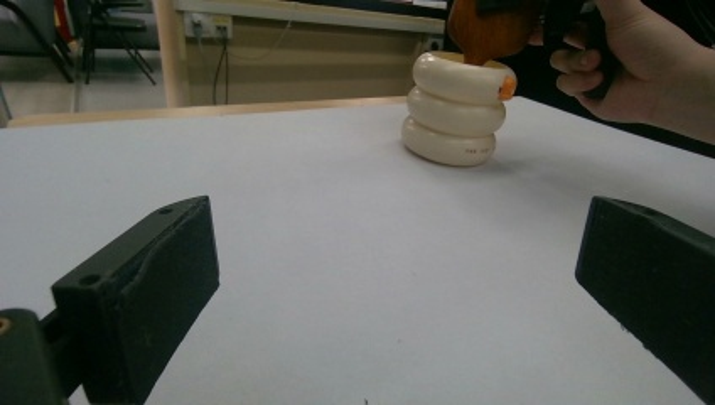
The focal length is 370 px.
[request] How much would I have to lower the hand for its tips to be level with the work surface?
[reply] 92 millimeters
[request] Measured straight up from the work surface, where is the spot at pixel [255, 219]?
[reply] 0 millimeters
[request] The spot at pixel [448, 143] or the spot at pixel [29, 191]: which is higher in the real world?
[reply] the spot at pixel [448, 143]
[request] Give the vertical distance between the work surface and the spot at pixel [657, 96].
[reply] 103 millimeters
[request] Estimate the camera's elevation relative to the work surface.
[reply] 149 millimeters
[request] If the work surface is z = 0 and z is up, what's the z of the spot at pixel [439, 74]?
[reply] 88 millimeters
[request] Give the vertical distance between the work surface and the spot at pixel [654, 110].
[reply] 92 millimeters
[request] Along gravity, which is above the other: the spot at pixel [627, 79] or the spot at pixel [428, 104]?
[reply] the spot at pixel [627, 79]
